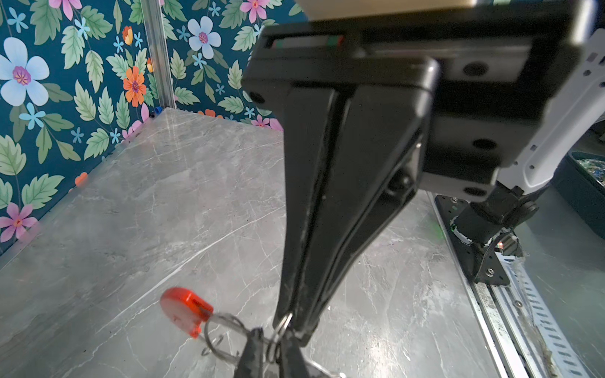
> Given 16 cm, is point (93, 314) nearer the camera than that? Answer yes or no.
no
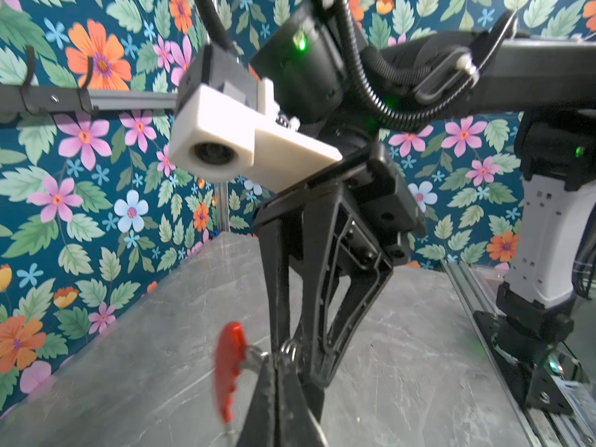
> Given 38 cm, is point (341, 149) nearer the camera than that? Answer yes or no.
yes
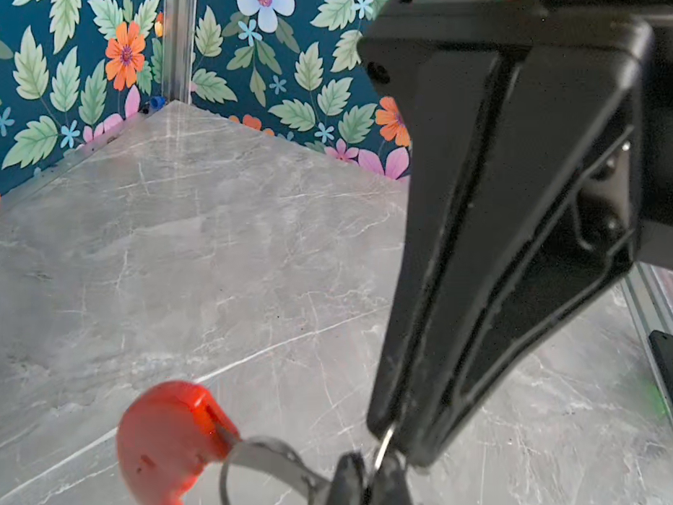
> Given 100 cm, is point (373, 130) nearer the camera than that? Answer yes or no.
yes
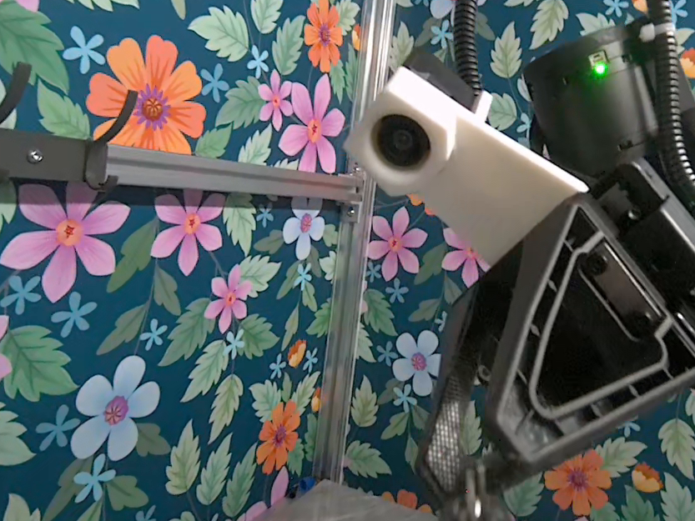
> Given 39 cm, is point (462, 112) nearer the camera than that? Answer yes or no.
yes
